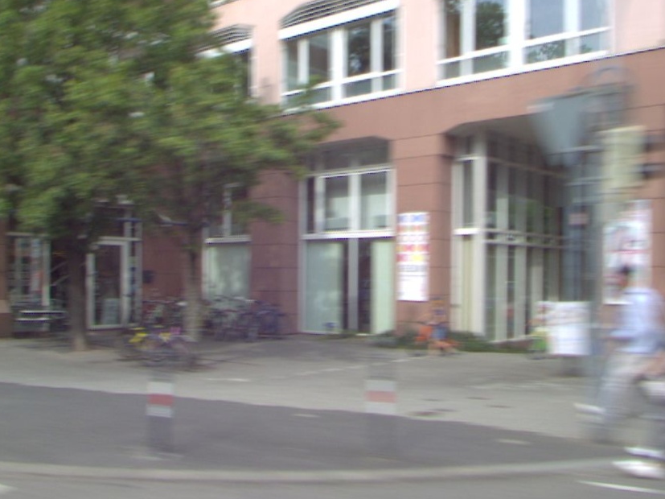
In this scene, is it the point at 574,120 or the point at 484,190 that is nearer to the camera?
the point at 574,120

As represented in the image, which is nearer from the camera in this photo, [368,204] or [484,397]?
[484,397]

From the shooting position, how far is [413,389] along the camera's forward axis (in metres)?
11.9

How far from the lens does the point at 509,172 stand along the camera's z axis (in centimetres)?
2120

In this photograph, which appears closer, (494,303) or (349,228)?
(494,303)

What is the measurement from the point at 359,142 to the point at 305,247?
3.32 m

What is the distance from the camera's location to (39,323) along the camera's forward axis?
1938cm

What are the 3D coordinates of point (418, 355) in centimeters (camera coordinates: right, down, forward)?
(182, 217, 1691)

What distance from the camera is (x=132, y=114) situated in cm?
1250

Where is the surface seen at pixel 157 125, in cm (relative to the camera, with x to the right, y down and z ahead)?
(-281, -189, 1259)

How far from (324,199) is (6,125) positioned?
30.6ft

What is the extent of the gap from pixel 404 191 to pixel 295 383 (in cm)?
766

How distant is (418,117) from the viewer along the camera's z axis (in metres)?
19.0

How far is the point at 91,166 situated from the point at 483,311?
983 centimetres

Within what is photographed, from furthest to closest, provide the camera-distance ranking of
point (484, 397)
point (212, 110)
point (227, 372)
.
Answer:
point (227, 372), point (212, 110), point (484, 397)

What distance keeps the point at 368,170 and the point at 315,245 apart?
271cm

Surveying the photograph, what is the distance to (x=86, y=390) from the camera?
11356 mm

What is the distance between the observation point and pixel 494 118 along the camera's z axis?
17.7m

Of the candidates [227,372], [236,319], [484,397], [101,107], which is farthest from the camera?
[236,319]

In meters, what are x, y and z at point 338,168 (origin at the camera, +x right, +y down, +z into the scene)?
(0.16, -2.17, 22.40)

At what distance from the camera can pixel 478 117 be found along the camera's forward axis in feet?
58.9

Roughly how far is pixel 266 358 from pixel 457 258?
18.2ft

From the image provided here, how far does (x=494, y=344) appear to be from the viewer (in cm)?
1899
